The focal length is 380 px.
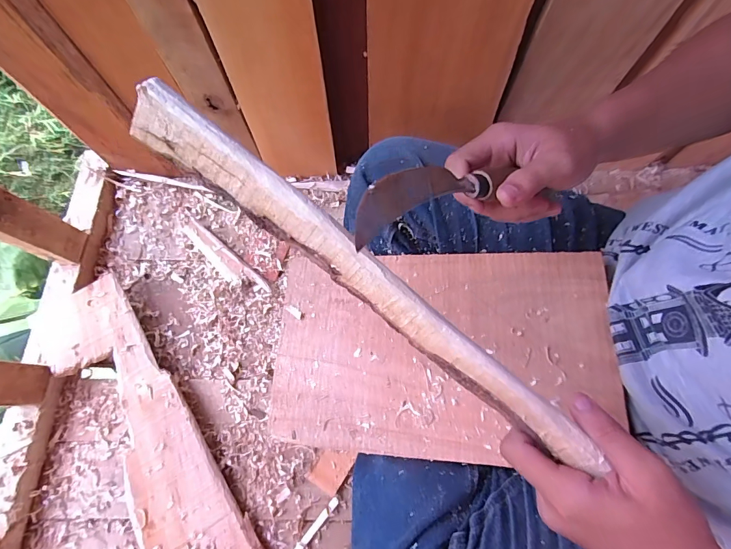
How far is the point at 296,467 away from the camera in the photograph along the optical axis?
20.36 inches

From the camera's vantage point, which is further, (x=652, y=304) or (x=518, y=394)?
(x=652, y=304)

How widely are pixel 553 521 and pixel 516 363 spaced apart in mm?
147

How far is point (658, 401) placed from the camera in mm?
311

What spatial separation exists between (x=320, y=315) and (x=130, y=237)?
0.415 meters

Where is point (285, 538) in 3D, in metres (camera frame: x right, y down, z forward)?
(-0.103, 0.341, 0.498)

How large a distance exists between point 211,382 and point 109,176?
1.269 feet

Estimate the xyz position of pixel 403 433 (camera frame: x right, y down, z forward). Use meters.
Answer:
(0.035, 0.147, 0.356)

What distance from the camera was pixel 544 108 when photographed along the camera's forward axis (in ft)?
1.652

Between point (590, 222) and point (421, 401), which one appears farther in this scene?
point (590, 222)

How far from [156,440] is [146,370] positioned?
0.309 ft

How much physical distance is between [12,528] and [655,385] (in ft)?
2.406

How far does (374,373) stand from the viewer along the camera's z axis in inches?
15.01

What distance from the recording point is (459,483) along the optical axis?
1.112 feet

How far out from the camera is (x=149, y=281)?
0.614 meters

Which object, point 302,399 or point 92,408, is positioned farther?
point 92,408

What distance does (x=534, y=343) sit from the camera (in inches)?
14.27

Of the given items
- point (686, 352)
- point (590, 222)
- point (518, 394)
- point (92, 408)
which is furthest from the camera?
point (92, 408)

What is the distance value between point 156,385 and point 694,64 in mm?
675

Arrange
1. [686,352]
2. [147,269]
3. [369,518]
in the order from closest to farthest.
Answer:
[686,352] → [369,518] → [147,269]

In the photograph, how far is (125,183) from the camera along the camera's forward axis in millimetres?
656

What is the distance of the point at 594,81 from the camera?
469 mm

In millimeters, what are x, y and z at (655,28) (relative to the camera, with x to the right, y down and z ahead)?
(307, -260, 406)
